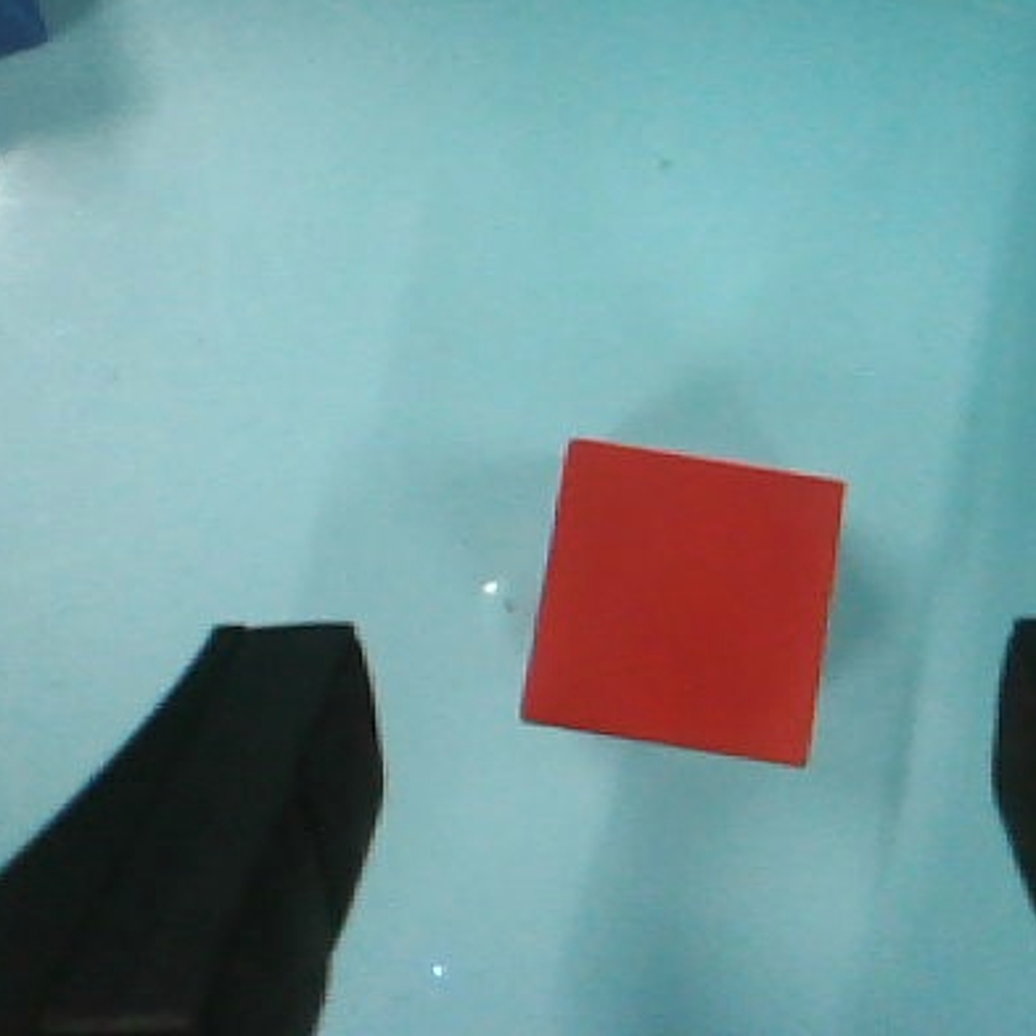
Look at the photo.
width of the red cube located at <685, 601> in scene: 3.5 cm.
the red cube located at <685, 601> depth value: 15.8 cm.
